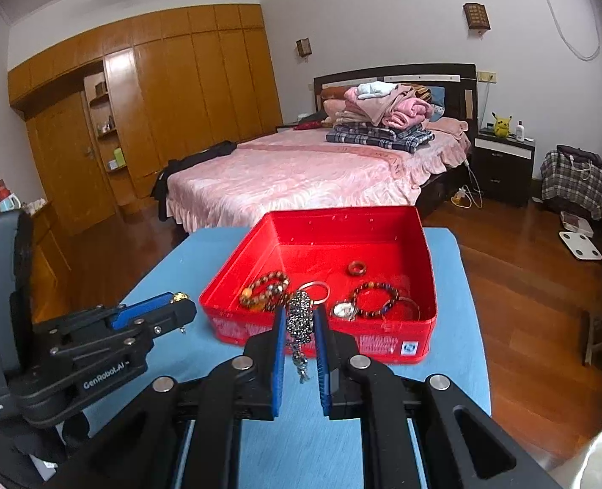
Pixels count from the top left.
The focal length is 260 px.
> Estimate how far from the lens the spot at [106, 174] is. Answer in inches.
The camera is 98.5 in from the spot at [106, 174].
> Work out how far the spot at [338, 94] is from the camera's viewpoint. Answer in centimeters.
Approximately 167.5 cm.
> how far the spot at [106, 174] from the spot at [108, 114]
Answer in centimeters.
The distance is about 76.0 cm.
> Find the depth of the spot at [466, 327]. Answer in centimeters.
Somewhere near 24.4 cm.
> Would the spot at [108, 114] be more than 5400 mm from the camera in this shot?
no
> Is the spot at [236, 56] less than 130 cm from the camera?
no
